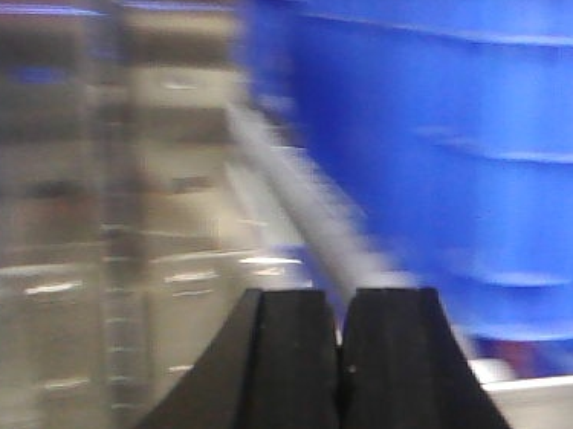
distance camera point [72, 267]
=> 34.6cm.
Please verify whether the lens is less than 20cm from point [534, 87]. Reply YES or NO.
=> NO.
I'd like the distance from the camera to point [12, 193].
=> 32.6cm.
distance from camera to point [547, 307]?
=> 33.3cm.
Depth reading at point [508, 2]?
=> 28.8cm.
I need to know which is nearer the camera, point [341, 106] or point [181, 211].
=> Point [181, 211].
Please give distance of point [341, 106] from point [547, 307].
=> 22.8cm.
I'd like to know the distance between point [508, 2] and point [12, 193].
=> 21.9cm.
